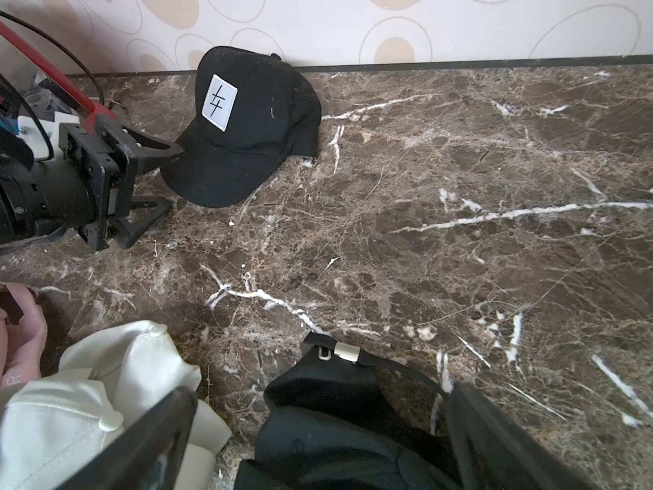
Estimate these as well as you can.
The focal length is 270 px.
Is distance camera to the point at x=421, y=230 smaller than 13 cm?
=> No
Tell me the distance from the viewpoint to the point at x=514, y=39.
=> 34.6 cm
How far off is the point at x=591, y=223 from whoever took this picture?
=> 25.3 cm
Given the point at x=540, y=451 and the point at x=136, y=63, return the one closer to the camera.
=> The point at x=540, y=451
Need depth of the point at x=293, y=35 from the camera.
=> 41.1 cm
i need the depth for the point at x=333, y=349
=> 23.6 cm
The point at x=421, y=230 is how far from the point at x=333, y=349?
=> 14.2 cm
